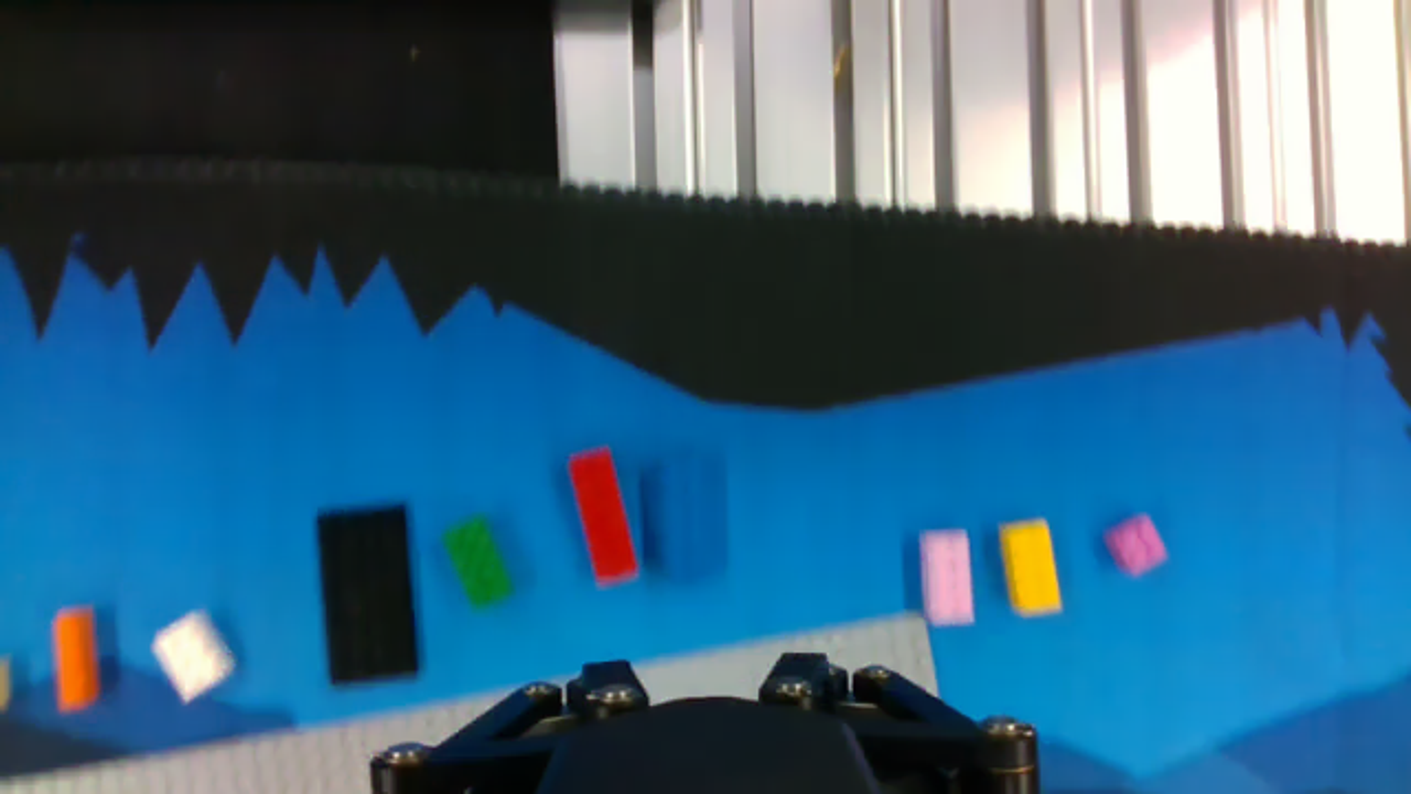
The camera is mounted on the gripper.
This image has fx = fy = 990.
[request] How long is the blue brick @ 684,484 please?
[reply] Approx. 4.8 cm
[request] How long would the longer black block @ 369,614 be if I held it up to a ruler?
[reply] Approx. 6.3 cm
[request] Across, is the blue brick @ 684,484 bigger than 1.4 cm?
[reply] Yes
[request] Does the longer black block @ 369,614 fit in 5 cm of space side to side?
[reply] Yes
